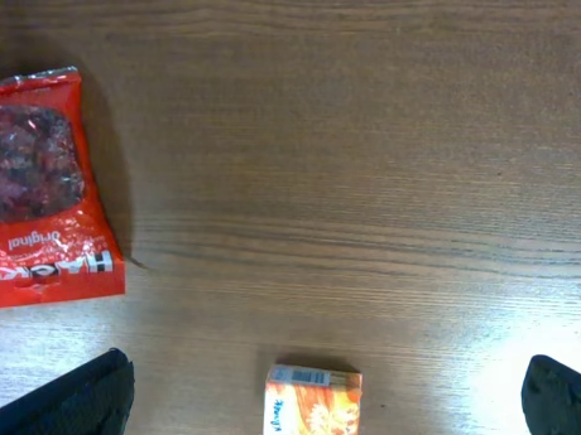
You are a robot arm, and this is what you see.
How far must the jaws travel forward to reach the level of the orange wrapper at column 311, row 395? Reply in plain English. It's 155 millimetres.
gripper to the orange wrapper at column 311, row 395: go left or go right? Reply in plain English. The answer is left.
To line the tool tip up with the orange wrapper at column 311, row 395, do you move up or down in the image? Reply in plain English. Down from the camera's view.
